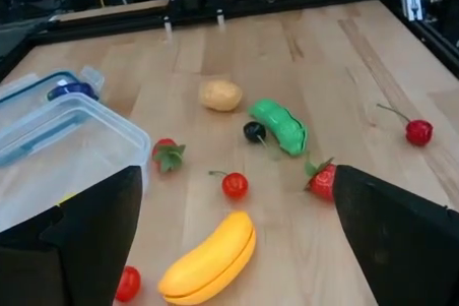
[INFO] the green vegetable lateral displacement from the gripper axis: Right by 68 mm
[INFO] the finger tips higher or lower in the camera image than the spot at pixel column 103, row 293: Higher
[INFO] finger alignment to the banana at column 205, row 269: Left by 7 mm / down by 125 mm
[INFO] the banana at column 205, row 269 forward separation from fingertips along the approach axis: 94 mm
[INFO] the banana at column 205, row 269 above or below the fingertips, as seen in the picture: Below
